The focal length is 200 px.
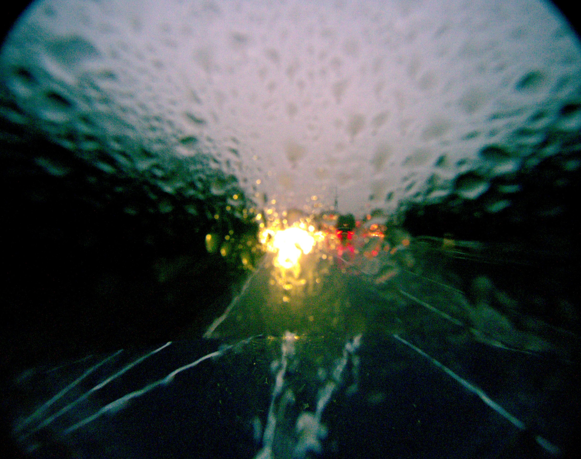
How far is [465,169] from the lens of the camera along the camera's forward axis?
20.4 metres

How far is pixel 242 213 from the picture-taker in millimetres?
33271

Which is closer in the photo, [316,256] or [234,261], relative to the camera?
[234,261]

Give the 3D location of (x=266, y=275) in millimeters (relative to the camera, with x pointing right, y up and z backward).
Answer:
(-931, -1635, -7693)

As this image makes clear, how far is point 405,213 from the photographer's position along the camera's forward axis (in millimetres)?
35118

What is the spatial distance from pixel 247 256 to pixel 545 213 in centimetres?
1913

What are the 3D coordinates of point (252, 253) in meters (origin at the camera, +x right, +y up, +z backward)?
(-2.86, -1.58, -14.99)

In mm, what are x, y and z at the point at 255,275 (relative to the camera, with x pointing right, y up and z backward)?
(-1357, -1659, -7744)

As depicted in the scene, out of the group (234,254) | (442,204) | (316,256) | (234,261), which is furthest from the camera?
(442,204)

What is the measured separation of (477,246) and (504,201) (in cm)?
445

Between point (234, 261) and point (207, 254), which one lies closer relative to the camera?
point (234, 261)

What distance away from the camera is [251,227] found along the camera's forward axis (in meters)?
37.0

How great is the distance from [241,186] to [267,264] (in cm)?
5042

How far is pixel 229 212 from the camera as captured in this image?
121 ft

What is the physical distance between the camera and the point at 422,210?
27.1 meters

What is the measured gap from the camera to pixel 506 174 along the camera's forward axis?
71.7 ft

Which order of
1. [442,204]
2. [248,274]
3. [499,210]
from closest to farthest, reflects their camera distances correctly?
[248,274]
[499,210]
[442,204]

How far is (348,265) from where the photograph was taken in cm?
883

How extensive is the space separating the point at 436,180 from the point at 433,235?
7382mm

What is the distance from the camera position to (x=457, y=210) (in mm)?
19659

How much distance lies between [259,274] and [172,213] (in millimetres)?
9169

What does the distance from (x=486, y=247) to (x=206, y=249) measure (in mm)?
21454

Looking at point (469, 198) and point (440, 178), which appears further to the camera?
point (440, 178)
